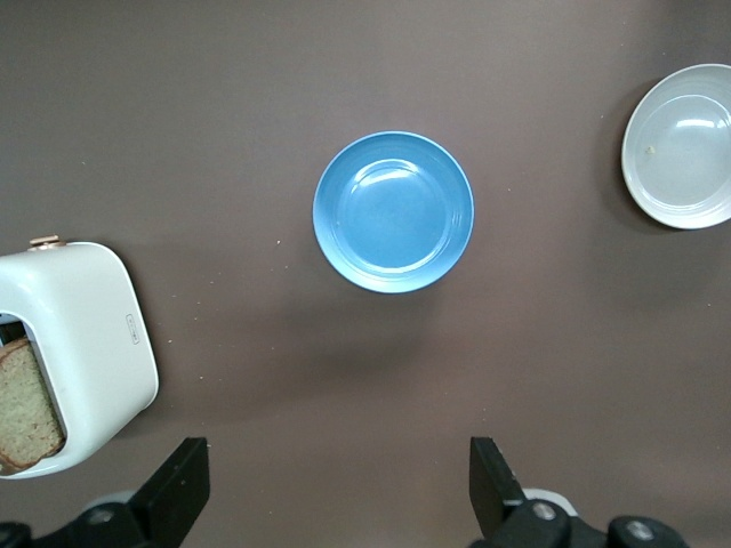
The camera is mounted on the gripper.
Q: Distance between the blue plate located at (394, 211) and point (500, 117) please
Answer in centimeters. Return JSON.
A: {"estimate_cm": 17.7}
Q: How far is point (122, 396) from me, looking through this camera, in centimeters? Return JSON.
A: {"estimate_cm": 49.8}
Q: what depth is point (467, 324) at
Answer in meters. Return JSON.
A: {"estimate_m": 0.597}
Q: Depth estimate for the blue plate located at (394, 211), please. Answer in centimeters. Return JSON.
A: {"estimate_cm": 56.1}
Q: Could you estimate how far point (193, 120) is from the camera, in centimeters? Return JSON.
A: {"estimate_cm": 54.1}
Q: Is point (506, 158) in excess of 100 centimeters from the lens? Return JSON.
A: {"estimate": false}
